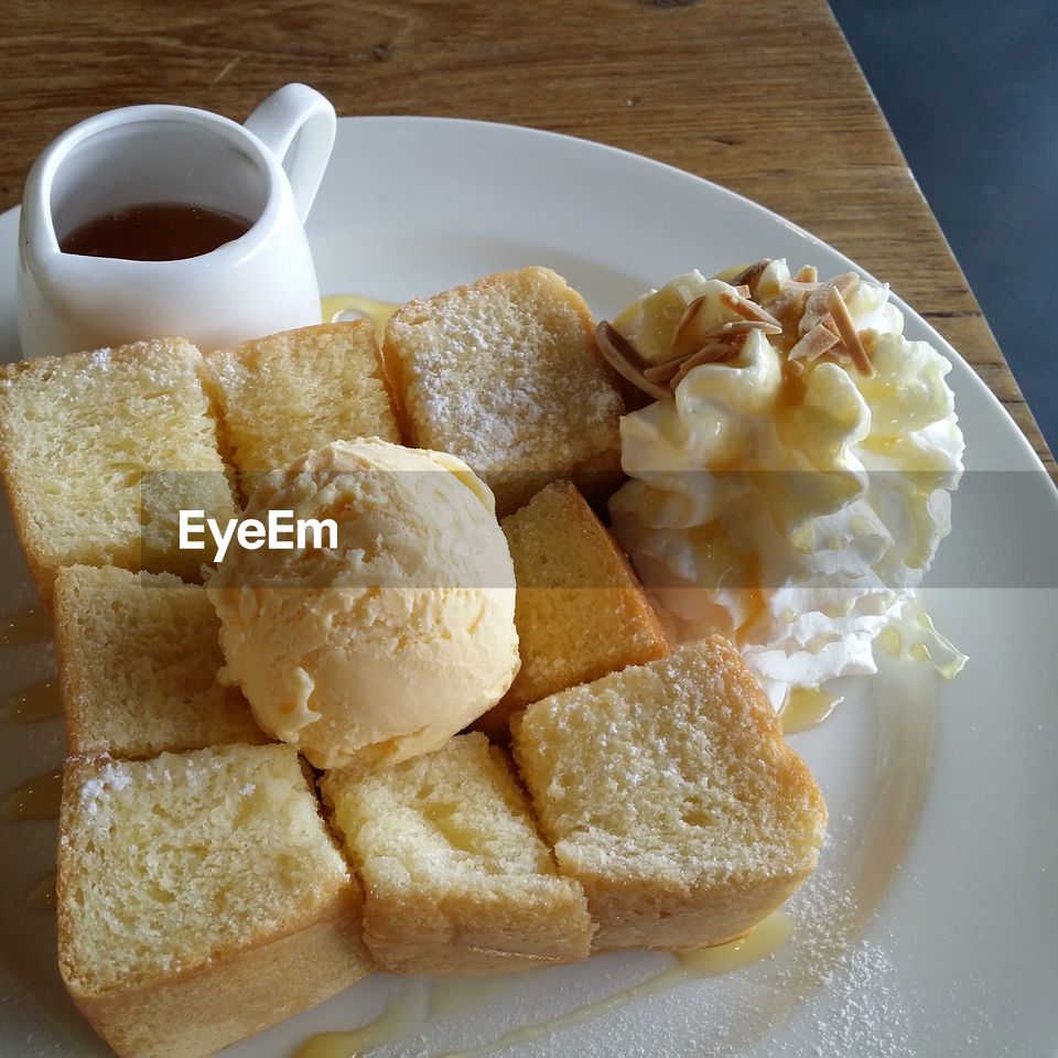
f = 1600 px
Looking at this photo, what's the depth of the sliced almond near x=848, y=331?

0.281 m

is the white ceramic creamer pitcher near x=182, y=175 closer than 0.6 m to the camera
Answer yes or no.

yes

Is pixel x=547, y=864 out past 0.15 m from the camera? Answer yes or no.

yes

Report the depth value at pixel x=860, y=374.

0.281 m

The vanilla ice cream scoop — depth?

0.256 m

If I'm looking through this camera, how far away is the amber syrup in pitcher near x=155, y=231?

0.308 m

